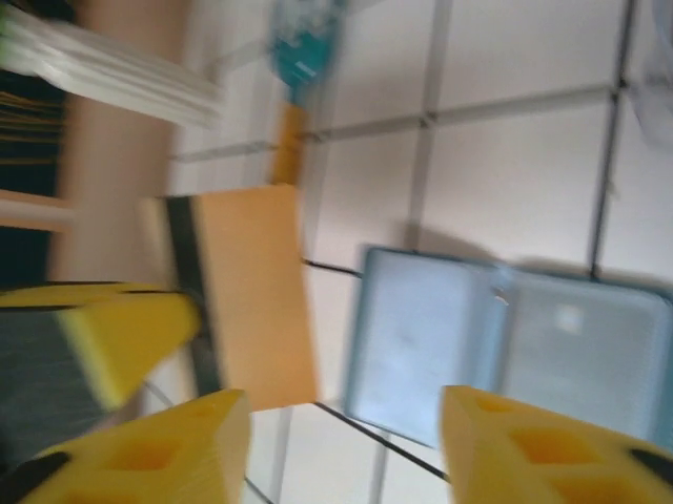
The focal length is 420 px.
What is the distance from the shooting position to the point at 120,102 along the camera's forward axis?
1.350 ft

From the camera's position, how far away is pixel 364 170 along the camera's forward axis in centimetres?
29.0

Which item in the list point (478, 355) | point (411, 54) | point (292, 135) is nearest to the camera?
point (478, 355)

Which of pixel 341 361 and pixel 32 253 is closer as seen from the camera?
pixel 341 361

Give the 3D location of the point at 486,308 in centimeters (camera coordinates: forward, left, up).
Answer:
(20.5, -7.4, -2.6)

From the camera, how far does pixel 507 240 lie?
211 mm

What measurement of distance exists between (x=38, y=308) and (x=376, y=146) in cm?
21.7

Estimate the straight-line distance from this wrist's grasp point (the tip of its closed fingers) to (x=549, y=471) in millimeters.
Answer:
45

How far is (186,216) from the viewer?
15.0 cm

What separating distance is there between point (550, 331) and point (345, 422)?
6.19 inches

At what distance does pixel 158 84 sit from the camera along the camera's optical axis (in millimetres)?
415

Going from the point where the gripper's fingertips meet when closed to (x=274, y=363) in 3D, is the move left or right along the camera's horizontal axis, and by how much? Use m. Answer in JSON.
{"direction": "left", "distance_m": 0.025}

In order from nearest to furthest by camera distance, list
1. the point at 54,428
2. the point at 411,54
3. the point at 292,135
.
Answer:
the point at 54,428 < the point at 411,54 < the point at 292,135

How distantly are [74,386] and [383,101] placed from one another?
24.1 centimetres

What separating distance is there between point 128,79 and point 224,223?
33.2 centimetres

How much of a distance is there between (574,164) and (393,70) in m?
0.139

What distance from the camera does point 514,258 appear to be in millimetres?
208

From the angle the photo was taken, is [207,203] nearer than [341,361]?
Yes

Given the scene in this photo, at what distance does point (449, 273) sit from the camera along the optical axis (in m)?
0.215

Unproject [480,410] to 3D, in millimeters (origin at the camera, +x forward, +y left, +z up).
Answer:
(76, -27, -28)

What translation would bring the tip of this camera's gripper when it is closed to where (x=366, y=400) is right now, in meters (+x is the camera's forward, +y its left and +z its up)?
(0.131, -0.014, -0.044)

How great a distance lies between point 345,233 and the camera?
0.299 metres

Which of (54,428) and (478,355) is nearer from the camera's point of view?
(54,428)

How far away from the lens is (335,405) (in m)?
0.292

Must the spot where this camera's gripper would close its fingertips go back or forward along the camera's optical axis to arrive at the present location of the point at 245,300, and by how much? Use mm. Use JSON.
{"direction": "forward", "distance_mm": 61}

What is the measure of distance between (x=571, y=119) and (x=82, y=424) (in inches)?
9.11

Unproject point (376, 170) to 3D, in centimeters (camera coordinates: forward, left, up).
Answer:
(28.1, -2.8, 5.8)
